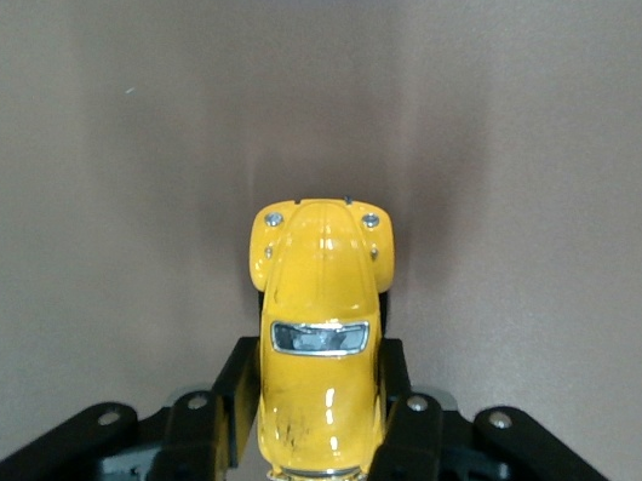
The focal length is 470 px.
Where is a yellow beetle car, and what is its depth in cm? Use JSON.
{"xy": [321, 252], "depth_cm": 14.1}
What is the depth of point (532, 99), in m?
0.149
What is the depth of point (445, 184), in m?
0.157
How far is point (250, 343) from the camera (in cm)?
15.0
